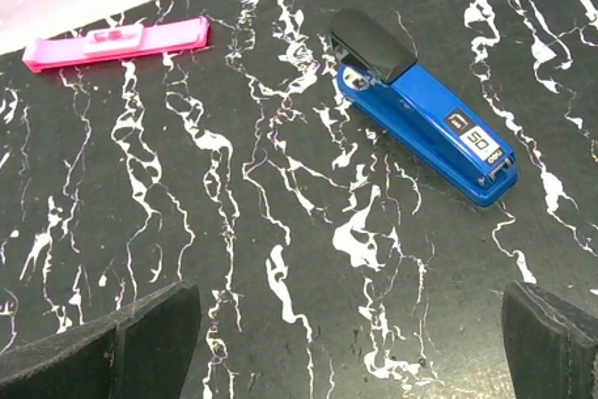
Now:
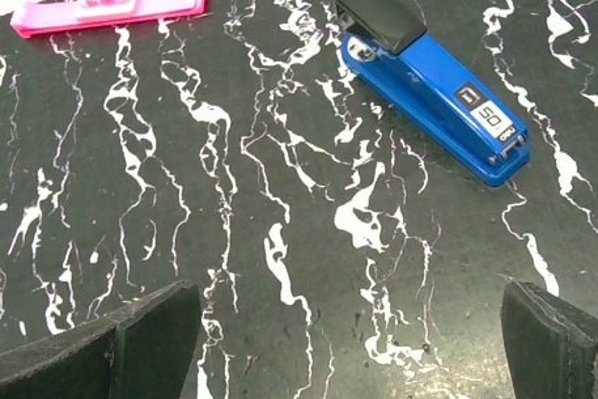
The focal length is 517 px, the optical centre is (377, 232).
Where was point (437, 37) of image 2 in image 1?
[427, 66]
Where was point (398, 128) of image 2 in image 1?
[392, 153]
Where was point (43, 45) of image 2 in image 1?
[53, 79]
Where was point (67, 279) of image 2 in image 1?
[76, 302]
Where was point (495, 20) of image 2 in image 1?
[482, 48]
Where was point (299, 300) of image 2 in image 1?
[299, 318]
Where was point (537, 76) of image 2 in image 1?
[523, 101]
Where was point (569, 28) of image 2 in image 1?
[553, 55]
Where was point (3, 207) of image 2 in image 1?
[14, 234]
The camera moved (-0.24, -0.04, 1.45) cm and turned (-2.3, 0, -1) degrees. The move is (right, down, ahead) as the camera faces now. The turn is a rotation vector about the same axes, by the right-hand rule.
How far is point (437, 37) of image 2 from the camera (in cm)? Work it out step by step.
Match in image 1: (427, 66)
Lens distortion: small
Corrected for the turn = (427, 66) rotated by (2.3, 0, 1) degrees = (431, 44)
Shift in y = 44 - 37 = 7 px, too small to triangulate
Depth: about 35.2 cm
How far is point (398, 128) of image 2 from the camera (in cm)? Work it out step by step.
Match in image 1: (392, 153)
Lens distortion: small
Corrected for the turn = (392, 153) rotated by (2.3, 0, 1) degrees = (394, 132)
Shift in x = 394 - 398 = -4 px, too small to triangulate
Depth: about 32.9 cm
